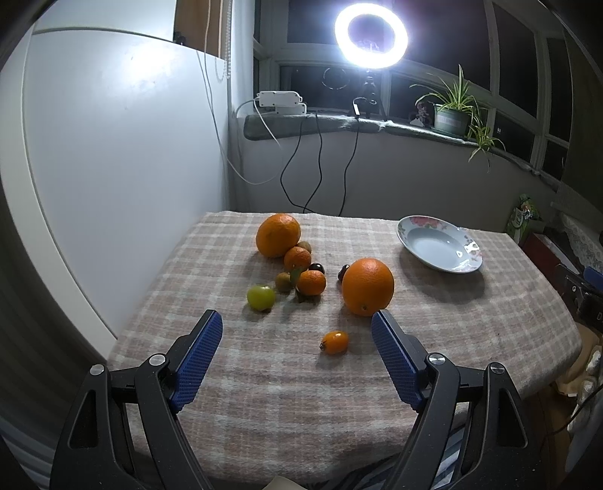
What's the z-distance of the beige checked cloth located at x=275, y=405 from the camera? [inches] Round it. 7 inches
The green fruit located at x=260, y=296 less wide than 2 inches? yes
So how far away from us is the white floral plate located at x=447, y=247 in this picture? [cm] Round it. 38 centimeters
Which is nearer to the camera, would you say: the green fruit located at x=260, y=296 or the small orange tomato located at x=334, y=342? the small orange tomato
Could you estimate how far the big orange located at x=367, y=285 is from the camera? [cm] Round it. 25 centimeters
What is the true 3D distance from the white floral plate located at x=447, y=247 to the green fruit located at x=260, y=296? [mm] 360 millimeters
